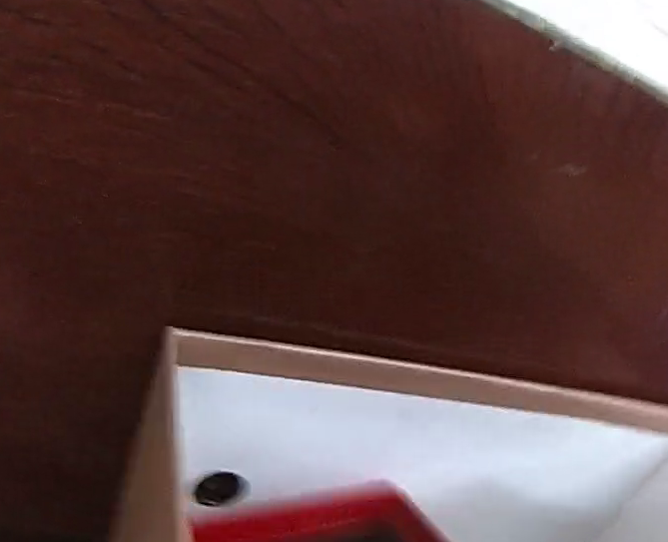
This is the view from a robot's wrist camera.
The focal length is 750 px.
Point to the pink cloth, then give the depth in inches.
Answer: not visible
If you measured from the camera, would the spot at pixel column 569, row 469 or the spot at pixel column 163, row 54 be closer?
Answer: spot at pixel column 163, row 54
Point to a dark reddish wooden board.
Answer: column 302, row 166
Give the pixel coordinates of the cardboard box.
Answer: column 431, row 375
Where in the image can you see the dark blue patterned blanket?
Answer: not found
